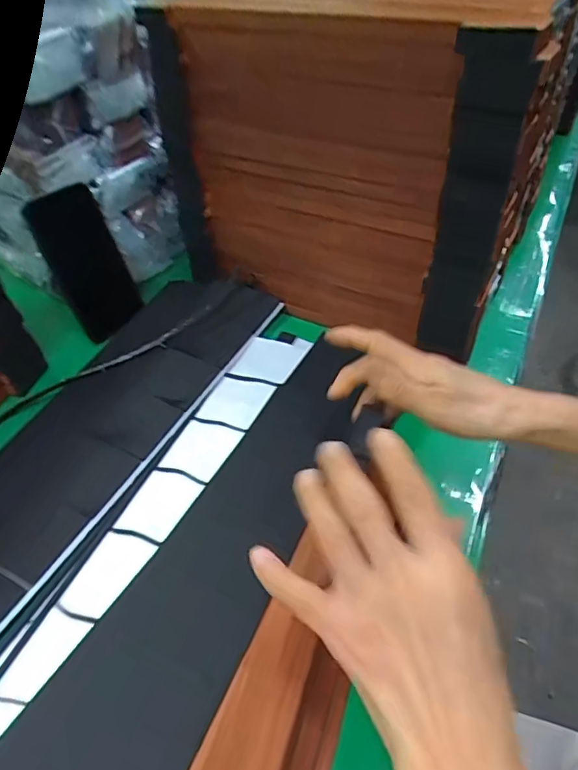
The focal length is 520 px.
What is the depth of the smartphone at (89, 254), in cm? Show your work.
Opposite edges: (51, 193), (117, 331)
True span parallel to the image plane ≈ 17.1 cm
Span in the image = sqrt((117 - 51)^2 + (331 - 193)^2) = 153 px
Depth = focal length * true span / span in the image = 520 * 17.1 / 153 = 58.1 cm
